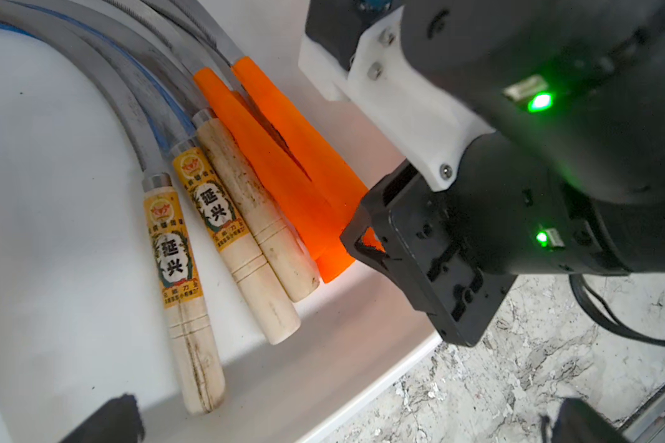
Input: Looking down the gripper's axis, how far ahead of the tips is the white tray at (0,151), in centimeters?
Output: 17
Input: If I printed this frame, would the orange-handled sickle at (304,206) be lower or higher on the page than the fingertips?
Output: higher
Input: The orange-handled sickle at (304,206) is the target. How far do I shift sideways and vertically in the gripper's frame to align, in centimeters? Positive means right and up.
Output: [-2, -5]
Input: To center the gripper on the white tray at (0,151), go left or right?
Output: left
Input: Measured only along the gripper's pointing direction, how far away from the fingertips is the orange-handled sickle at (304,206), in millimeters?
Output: 177
